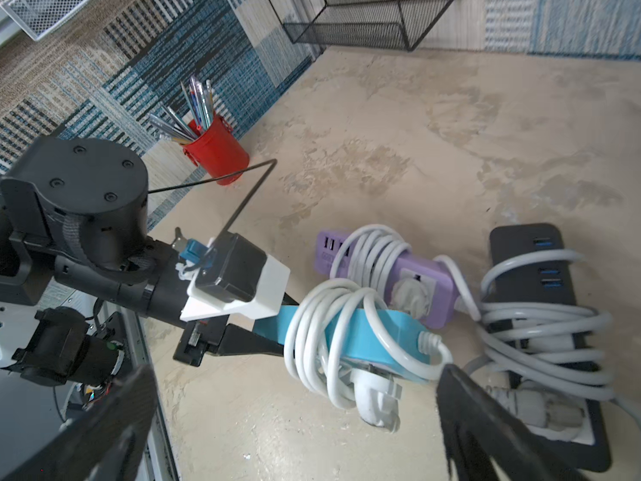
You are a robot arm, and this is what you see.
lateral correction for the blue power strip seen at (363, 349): Right.
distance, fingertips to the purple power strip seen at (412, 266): 21.2 cm.
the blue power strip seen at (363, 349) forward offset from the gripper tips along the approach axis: 7.4 cm.
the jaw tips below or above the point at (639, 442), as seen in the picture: Above.
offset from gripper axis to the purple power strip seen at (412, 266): Right by 10.7 cm; down by 7.3 cm.
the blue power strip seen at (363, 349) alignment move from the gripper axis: Right by 4.3 cm; down by 6.9 cm.
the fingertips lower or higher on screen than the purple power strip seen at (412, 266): Lower.
